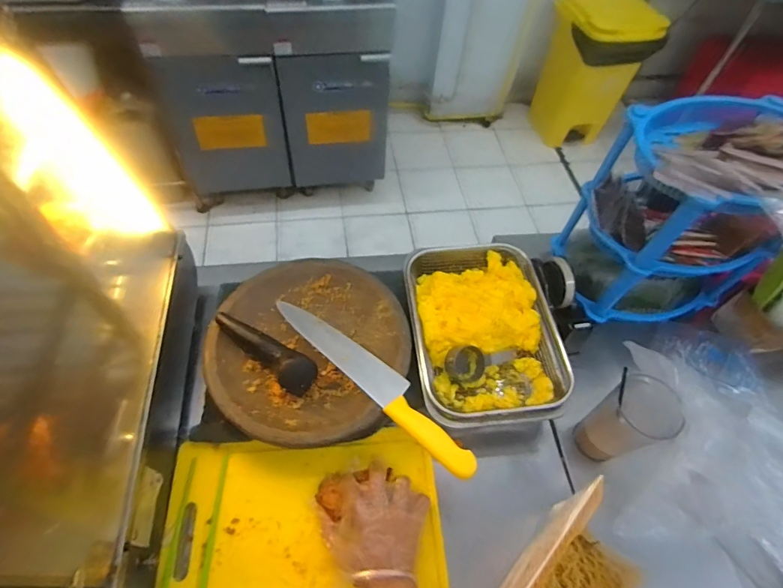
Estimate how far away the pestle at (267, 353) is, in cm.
62.8
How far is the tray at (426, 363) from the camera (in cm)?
69.8
